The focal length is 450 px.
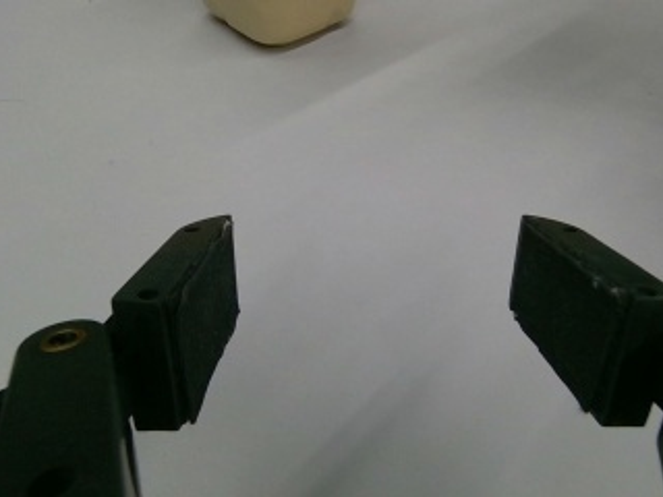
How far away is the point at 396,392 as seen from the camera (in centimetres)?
15.3

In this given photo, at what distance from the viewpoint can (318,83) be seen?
0.853 ft

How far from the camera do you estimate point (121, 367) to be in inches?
2.86

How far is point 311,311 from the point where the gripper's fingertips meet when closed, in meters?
0.071

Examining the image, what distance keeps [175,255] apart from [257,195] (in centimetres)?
12.2

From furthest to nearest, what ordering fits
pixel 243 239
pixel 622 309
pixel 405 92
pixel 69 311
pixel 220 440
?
pixel 405 92 > pixel 243 239 > pixel 69 311 > pixel 220 440 > pixel 622 309

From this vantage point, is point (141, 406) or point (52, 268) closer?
point (141, 406)

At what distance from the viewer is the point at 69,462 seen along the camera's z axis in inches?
2.00

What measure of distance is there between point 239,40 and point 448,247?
194 mm

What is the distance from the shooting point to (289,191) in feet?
0.682

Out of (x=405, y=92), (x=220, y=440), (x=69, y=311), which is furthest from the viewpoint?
(x=405, y=92)

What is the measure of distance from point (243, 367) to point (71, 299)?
0.071 metres

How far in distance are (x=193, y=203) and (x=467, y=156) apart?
0.136 m

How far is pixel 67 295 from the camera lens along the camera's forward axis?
0.561 feet

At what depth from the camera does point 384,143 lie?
231mm

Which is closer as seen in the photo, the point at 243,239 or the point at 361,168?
the point at 243,239

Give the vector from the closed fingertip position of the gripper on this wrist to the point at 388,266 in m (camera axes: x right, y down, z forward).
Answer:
(0.015, 0.012, 0.077)

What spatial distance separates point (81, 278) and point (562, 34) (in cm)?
33.5

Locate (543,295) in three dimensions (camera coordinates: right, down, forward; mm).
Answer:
(44, 10, 92)

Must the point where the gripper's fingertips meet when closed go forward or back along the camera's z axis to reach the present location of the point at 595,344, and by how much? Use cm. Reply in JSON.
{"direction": "back", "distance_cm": 3.0}

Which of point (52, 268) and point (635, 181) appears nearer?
point (52, 268)

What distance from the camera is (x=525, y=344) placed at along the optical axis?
165mm

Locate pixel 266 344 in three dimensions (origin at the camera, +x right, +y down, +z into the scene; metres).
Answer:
(-0.023, 0.034, 0.162)

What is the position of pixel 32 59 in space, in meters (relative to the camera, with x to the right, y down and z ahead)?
(-0.172, -0.109, 0.264)

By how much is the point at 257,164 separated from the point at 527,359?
14.5cm

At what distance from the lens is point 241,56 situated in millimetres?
274

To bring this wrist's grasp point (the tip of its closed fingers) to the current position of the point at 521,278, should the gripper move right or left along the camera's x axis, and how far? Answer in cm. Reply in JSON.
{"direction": "right", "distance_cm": 3.4}
